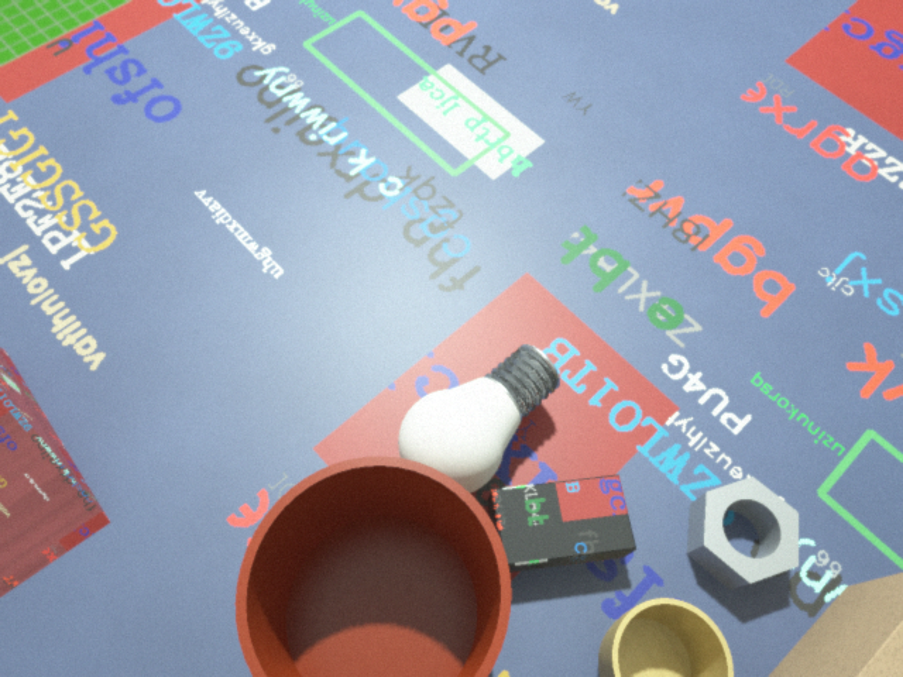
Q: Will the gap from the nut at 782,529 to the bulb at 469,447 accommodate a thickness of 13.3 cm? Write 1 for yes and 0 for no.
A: 0
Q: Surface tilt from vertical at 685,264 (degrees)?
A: 90°
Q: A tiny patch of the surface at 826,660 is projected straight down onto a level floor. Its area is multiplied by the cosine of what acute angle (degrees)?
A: 90°
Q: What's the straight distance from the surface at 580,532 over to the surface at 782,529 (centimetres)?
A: 8.4 cm
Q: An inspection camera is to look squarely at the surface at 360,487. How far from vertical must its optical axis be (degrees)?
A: 88°
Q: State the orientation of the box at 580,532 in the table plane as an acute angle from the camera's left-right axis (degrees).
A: 8°
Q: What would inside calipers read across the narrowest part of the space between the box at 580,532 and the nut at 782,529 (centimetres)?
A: 2.8 cm
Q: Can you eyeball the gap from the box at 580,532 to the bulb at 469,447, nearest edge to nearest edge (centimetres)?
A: 0.4 cm
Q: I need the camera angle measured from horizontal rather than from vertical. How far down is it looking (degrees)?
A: 63°
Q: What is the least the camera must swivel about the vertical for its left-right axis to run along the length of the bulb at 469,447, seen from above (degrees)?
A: 42°
